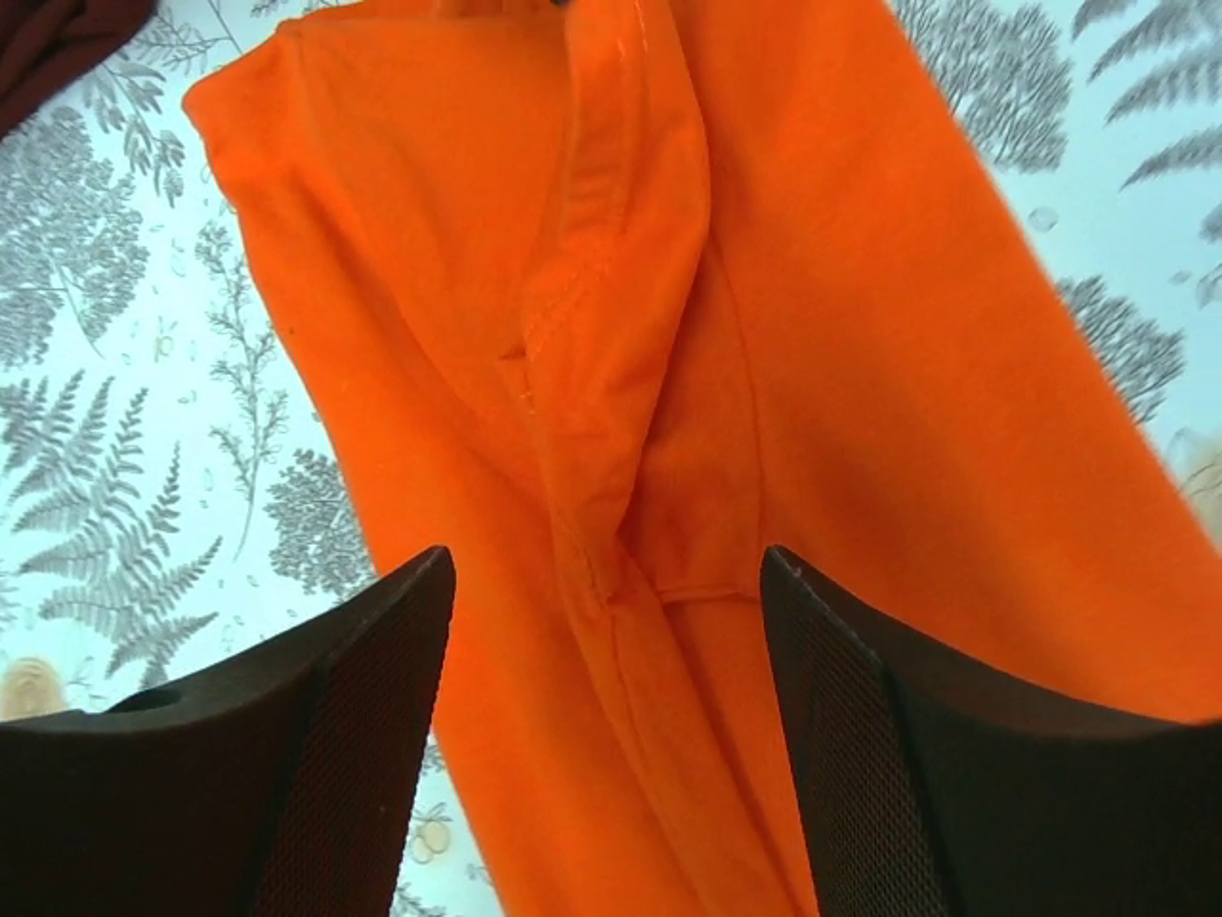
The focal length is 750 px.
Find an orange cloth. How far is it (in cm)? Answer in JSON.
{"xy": [652, 291], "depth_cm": 19.6}
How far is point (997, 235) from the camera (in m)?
0.20
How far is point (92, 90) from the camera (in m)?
0.32
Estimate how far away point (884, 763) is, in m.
0.08
